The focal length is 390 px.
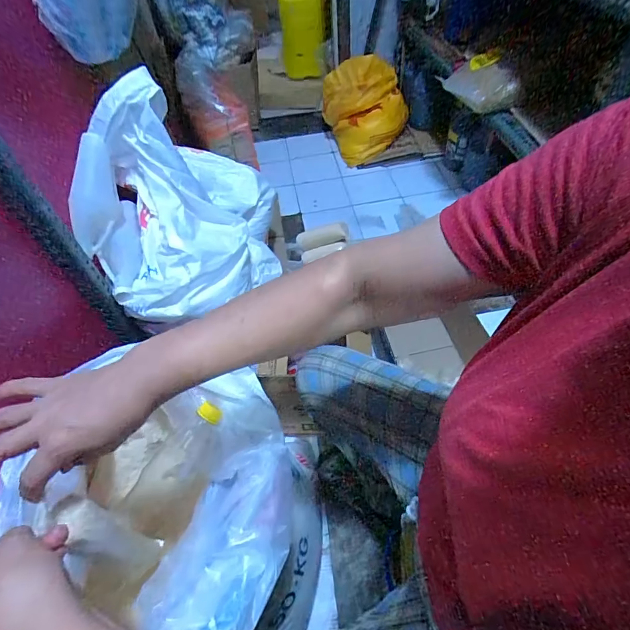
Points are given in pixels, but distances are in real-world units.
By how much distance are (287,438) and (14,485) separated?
611 millimetres

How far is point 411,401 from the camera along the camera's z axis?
55.9cm

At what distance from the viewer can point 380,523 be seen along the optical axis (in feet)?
2.71

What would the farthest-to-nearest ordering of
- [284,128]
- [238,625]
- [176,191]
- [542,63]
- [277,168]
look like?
[284,128] → [277,168] → [542,63] → [176,191] → [238,625]

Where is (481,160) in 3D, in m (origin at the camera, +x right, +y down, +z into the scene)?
(0.620, -0.575, 1.467)

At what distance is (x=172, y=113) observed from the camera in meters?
1.41

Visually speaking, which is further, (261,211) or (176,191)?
(261,211)

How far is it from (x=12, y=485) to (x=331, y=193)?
4.629ft

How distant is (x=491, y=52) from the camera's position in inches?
44.88

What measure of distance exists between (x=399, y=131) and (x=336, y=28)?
1.921ft

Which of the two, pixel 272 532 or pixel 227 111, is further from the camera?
pixel 227 111

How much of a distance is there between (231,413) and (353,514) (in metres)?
0.48

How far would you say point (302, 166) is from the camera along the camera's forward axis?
166.6cm

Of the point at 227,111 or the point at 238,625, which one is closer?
the point at 238,625

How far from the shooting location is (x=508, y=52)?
1.05m

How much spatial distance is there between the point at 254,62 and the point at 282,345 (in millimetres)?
1974

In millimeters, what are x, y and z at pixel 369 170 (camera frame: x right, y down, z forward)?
(232, -621, 1686)

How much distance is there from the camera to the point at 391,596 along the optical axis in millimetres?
475

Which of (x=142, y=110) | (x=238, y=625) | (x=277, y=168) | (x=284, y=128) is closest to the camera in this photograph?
(x=238, y=625)

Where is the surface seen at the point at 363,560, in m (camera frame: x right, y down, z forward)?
(0.096, 0.491, 0.786)

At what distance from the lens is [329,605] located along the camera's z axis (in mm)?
750

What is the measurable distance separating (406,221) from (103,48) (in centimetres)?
104.1

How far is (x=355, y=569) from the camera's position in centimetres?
77.3
